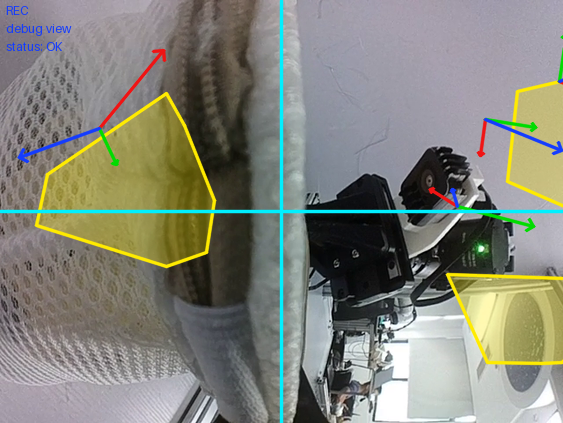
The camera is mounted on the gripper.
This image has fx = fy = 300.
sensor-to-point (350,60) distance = 23.4 inches.
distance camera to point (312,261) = 9.2 inches.
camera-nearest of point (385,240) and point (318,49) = Point (385,240).
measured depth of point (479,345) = 141.4 inches.
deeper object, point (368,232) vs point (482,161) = Point (482,161).
